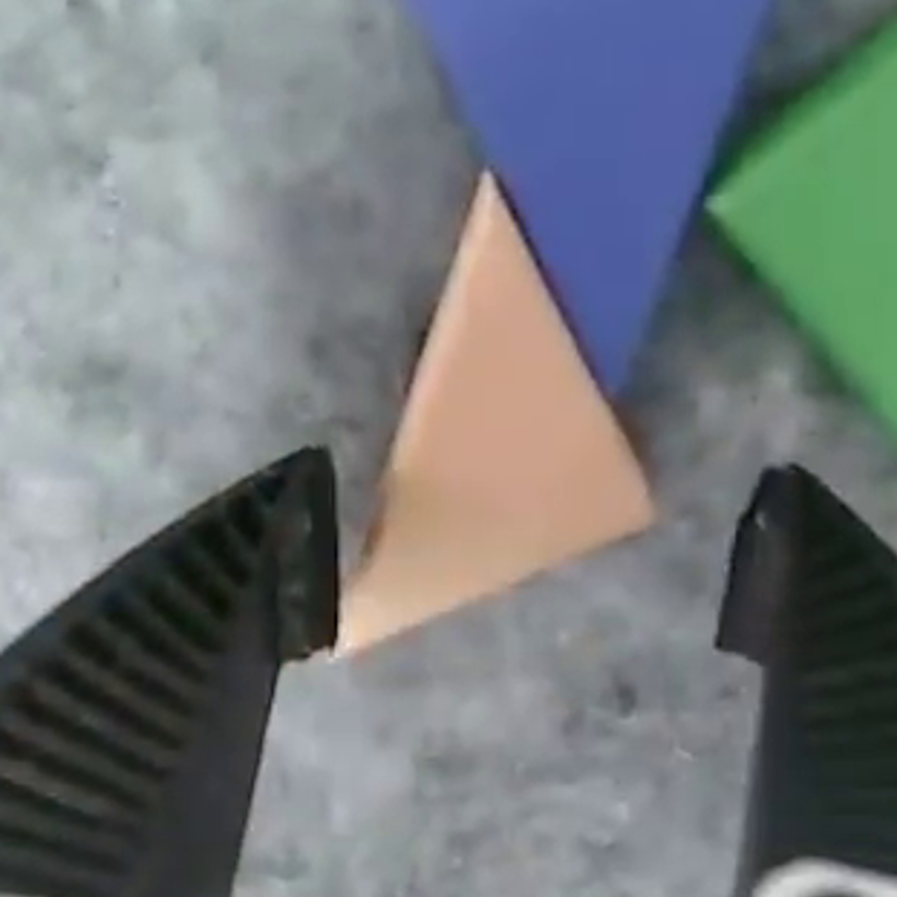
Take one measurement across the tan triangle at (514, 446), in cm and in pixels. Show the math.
Actual size ~ 2.4 cm
Opposite edges: (405, 410), (648, 491)
Size in the image = sqrt((648 - 405)**2 + (491 - 410)**2) = 256 px
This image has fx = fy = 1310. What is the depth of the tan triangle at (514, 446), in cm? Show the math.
Distance from the camera = focal length * actual size / size in the image = 1310 * 2.4 / 256 = 12.3 cm
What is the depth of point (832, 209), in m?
0.113
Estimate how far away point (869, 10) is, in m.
0.117
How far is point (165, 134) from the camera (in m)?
0.123
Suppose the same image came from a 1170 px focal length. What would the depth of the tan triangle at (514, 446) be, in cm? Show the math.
Distance from the camera = focal length * actual size / size in the image = 1170 * 2.4 / 256 = 11.0 cm
